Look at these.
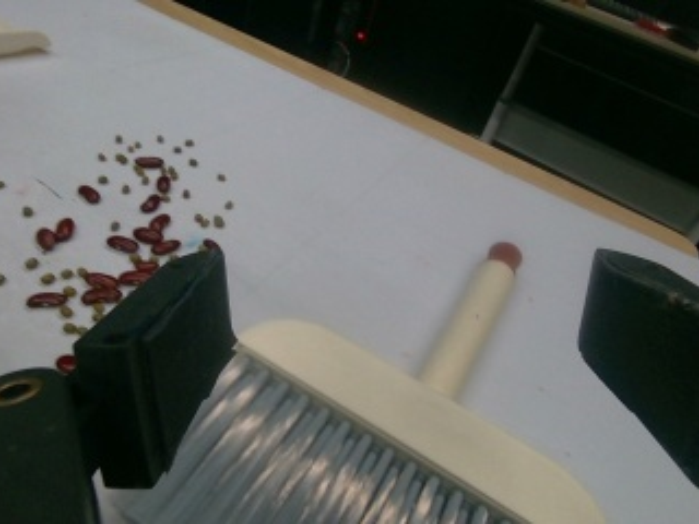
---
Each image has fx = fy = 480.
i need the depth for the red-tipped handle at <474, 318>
27.0 cm

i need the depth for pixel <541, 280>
31.7 cm

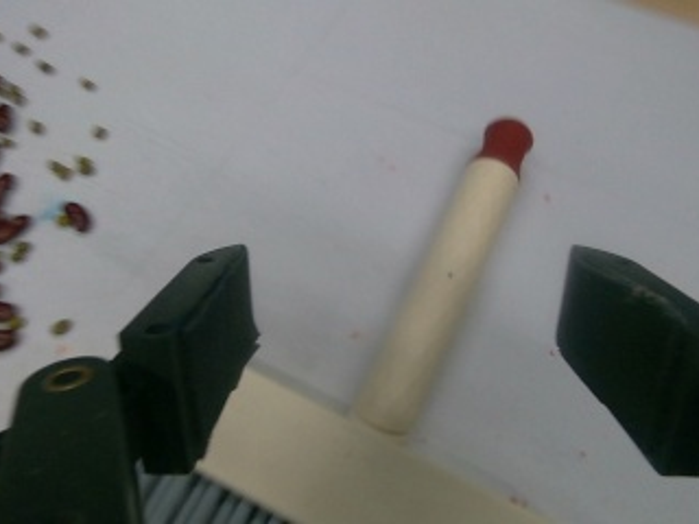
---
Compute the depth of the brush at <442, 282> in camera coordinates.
18.2 cm

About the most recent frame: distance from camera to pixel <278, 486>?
14.8 cm

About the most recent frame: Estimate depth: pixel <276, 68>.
23.4 cm

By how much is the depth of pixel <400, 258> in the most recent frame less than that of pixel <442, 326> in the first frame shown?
7.3 cm

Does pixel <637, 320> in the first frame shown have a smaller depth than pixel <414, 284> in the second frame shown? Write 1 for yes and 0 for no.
1

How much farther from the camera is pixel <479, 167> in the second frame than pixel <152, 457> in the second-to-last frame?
13.7 cm

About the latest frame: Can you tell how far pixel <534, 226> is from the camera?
20.0 cm

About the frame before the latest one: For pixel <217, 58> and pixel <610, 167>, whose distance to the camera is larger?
pixel <610, 167>

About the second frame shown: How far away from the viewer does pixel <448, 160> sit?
21.4 cm

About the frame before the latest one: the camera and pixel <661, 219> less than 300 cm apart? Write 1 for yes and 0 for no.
1

